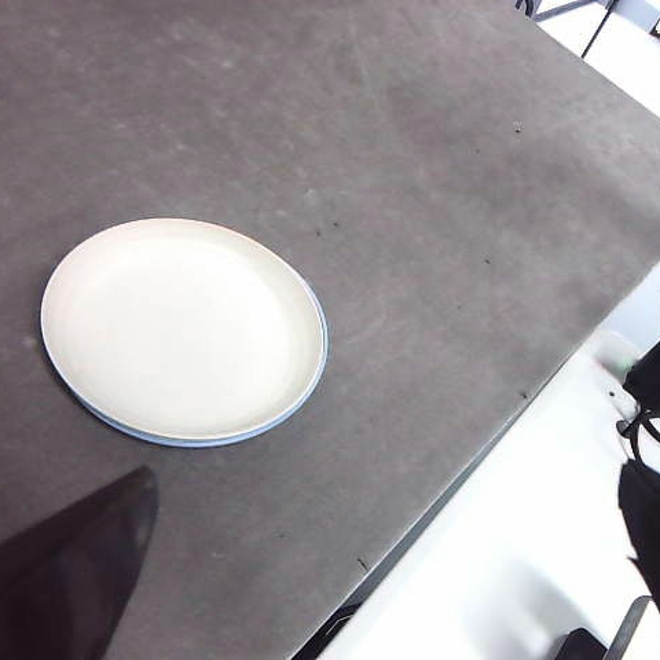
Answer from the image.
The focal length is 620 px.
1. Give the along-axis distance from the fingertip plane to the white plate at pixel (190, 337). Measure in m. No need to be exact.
It's 0.36 m.
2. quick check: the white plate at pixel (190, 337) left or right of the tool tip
Left, as far as I can tell.
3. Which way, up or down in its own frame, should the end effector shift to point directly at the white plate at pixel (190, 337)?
Go down.
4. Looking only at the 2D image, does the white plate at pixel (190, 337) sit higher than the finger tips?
Yes.
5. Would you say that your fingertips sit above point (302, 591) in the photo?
Yes.
